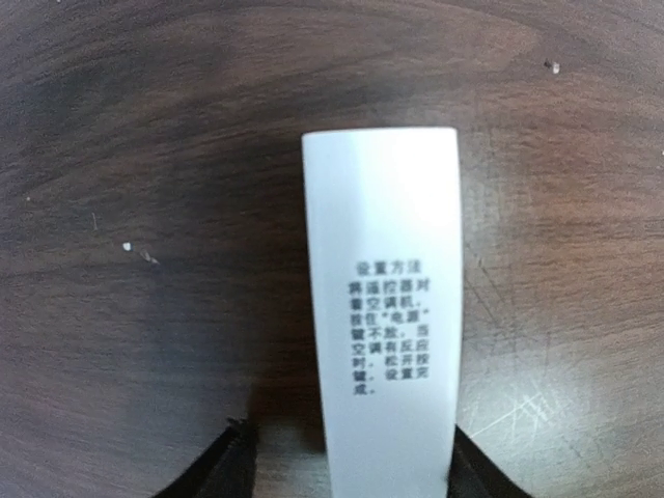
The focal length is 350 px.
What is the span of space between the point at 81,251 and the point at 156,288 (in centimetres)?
3.2

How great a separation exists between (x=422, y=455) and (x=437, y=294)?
3.8 cm

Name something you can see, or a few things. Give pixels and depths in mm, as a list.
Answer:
- remote control [382, 301]: 62 mm

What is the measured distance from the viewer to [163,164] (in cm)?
8.7

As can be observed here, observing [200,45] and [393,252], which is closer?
[393,252]

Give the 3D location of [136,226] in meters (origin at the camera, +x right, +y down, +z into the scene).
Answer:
(-0.060, -0.009, 0.089)

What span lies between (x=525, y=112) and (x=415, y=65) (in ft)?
0.11

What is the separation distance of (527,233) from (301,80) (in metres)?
0.07

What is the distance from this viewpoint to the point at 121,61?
0.08 m

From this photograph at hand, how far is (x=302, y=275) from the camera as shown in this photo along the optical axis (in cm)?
8.9

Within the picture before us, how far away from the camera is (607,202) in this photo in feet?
0.28

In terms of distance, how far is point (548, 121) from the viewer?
82 mm

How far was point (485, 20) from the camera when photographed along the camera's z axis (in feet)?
0.26

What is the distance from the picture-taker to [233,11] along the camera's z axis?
0.264ft

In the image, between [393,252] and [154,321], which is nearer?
[393,252]

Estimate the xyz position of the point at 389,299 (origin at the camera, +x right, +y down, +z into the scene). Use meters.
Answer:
(0.009, 0.007, 0.062)

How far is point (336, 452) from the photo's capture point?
69 mm
